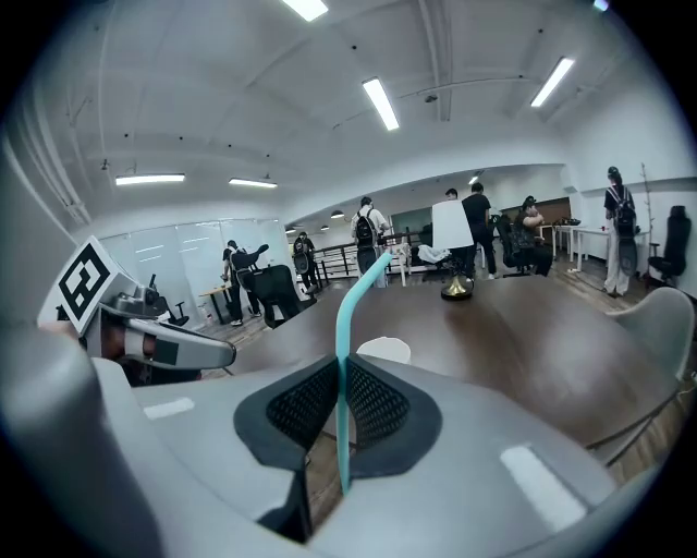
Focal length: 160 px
(1) How far off is the straw near (345, 328) from whoever took this picture? Give it in meters. Tell me briefly.
Solution: Estimated at 0.11 m.
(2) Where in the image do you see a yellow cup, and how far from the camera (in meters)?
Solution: I don't see the yellow cup anywhere in the frame.
(3) Tell me the distance from the viewpoint to the cup near (383, 350). Give it in meters. Tell me briefly.
Solution: About 0.28 m.
(4) How far back from the lens is the surface at (243, 194)? Give it in meters. Tell me briefly.
Solution: Estimated at 3.98 m.
